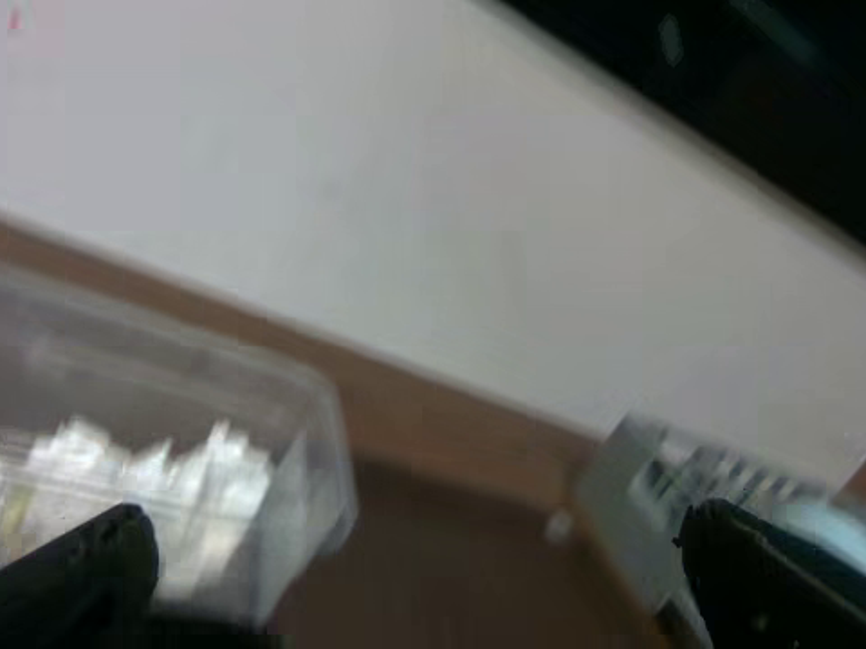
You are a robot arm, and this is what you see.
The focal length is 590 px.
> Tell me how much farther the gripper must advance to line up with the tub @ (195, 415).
0.211 m.
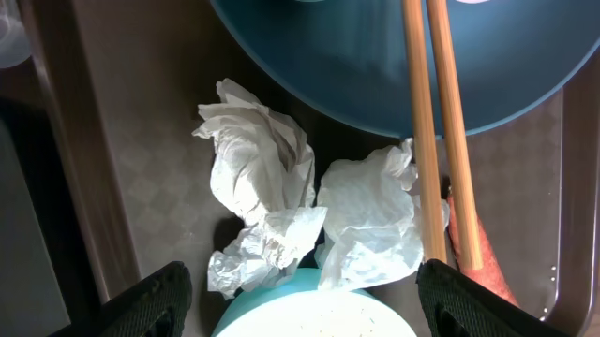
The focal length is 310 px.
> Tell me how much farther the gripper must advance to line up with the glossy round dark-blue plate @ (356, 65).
0.102 m.
